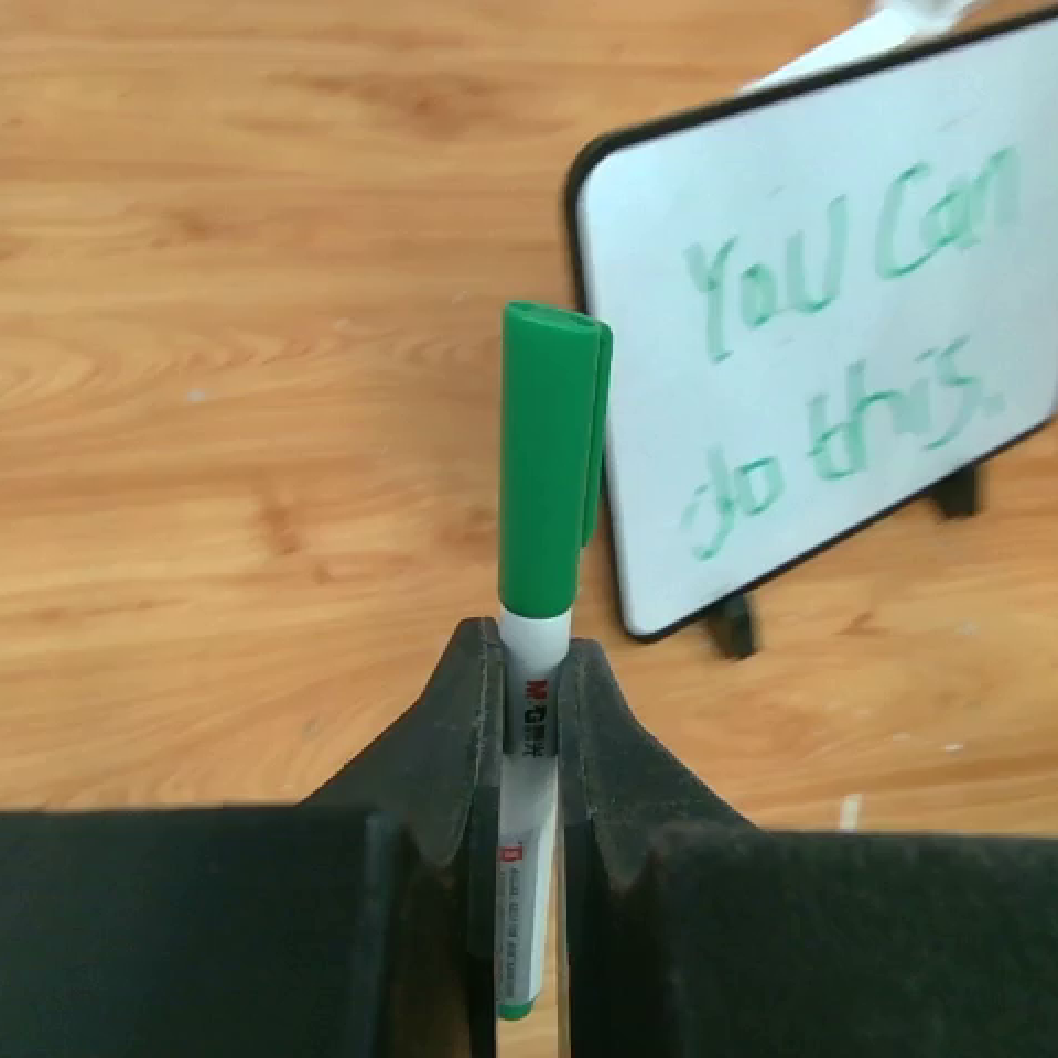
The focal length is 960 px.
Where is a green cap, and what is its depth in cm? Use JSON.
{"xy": [558, 342], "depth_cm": 10.3}
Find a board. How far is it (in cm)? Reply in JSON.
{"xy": [836, 225], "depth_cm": 36.4}
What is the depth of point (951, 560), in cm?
49.3
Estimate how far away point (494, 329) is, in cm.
50.2
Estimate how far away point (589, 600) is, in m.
0.447
